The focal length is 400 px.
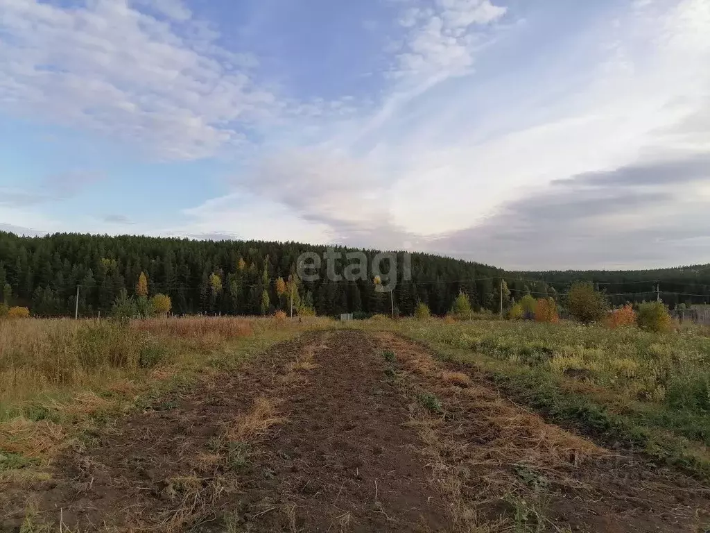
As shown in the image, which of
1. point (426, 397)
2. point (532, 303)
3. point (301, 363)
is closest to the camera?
point (426, 397)

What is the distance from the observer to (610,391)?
746cm

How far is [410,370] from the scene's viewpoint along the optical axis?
415 inches

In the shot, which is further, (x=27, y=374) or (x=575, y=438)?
(x=27, y=374)

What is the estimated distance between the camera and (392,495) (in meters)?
3.59

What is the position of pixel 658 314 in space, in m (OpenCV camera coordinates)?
(17.55, 2.79, 23.16)

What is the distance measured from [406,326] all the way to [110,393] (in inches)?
1156

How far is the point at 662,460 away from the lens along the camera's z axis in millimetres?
4582

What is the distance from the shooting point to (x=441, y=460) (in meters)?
4.44

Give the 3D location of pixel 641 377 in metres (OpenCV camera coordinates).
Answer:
(5.95, 2.30, 8.33)

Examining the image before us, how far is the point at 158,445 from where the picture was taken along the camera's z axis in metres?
4.83

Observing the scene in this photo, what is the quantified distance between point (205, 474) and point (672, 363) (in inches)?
412

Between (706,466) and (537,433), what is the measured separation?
1.67 metres

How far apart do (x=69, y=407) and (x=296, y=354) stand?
28.1ft

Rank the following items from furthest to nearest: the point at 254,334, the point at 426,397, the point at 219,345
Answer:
the point at 254,334, the point at 219,345, the point at 426,397

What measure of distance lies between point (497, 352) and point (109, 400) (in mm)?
10863

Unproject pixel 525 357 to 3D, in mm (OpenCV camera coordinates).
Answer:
(5105, 2734, 12000)

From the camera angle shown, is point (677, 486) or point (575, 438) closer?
point (677, 486)

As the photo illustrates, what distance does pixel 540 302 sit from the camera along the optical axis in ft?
192

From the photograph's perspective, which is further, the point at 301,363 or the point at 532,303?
the point at 532,303

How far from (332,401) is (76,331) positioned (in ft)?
22.1

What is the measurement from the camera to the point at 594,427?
18.8 feet

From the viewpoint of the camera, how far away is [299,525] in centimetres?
308
